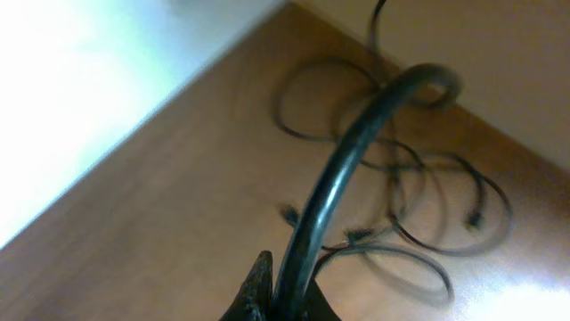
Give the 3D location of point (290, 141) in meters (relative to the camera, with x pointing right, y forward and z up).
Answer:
(0.015, 0.518, 0.033)

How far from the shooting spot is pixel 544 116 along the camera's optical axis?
38.9 centimetres

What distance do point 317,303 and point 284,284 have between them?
0.034 ft

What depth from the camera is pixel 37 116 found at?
1.451 ft

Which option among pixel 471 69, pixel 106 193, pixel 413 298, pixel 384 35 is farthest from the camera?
pixel 106 193

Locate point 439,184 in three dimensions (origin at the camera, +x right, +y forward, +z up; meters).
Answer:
(0.244, 0.447, -0.038)

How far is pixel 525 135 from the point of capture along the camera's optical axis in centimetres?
43.2

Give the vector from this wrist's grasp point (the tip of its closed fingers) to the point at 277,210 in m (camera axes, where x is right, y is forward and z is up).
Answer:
(-0.008, 0.381, -0.049)

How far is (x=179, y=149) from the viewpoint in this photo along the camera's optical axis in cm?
55.4

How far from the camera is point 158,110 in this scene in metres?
0.597

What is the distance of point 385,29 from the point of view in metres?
0.503

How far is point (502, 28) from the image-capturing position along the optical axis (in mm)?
354

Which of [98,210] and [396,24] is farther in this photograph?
[98,210]

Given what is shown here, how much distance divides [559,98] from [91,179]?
762mm

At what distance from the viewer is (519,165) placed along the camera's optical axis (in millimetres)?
436

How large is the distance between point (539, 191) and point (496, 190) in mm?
56

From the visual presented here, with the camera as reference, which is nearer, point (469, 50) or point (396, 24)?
point (469, 50)

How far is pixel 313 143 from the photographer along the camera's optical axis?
1.668ft

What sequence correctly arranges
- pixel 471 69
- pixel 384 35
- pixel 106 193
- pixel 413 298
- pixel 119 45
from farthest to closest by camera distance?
1. pixel 106 193
2. pixel 384 35
3. pixel 119 45
4. pixel 471 69
5. pixel 413 298

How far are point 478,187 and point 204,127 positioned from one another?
18.84 inches

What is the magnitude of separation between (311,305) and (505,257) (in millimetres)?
464

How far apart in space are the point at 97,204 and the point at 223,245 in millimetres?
270

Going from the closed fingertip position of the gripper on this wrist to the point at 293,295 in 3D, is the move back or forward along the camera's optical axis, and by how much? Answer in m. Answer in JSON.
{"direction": "back", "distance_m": 0.029}

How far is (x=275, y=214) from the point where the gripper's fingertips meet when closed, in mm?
384

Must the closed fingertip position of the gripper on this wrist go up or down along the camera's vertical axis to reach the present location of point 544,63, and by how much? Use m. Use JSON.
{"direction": "up", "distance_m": 0.151}

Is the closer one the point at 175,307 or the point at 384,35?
the point at 175,307

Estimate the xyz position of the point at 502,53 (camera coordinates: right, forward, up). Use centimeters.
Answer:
(28.9, 37.5, 13.9)
